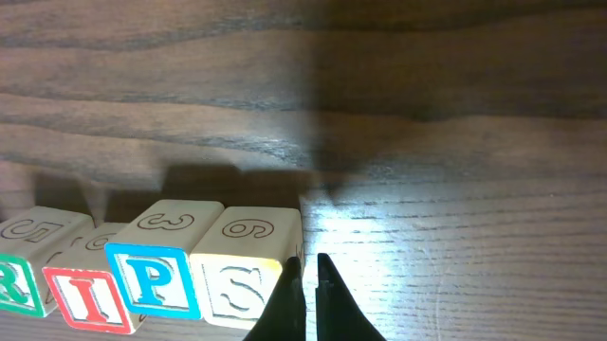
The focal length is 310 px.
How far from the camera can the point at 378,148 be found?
4.02 inches

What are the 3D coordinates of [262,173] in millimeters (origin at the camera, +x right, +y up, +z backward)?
(-14, -2, -113)

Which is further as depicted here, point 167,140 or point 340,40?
point 167,140

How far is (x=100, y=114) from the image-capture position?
0.380 ft

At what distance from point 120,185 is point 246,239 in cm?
6.5

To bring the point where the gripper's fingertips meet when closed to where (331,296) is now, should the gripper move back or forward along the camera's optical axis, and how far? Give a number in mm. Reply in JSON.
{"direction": "back", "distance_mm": 28}

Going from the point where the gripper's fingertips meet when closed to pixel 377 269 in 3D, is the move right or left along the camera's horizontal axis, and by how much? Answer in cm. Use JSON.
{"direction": "right", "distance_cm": 3.0}

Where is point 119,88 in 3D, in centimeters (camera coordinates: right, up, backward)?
(-6.6, 2.9, -11.1)

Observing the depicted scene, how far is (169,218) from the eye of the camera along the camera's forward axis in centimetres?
11.2

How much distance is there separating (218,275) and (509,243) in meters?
0.099

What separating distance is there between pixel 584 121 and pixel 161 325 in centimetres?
19.1

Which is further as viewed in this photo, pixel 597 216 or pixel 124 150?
pixel 124 150

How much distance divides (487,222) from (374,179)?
4.2 cm

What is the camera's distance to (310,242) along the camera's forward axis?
12.1 centimetres

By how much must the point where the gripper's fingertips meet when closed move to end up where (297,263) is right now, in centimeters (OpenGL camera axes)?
(-0.1, 0.8, 0.9)

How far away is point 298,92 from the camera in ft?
0.328

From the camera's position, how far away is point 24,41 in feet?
0.361

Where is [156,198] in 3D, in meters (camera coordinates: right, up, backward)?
(-0.059, -0.012, -0.126)

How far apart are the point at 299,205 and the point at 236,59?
0.182ft

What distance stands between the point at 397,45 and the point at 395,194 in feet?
0.159

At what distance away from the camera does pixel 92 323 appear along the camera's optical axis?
118 millimetres

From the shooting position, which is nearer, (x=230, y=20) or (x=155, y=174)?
(x=230, y=20)

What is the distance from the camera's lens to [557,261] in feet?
0.347

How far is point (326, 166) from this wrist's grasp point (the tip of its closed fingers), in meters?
0.039

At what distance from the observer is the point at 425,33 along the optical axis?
0.087 m
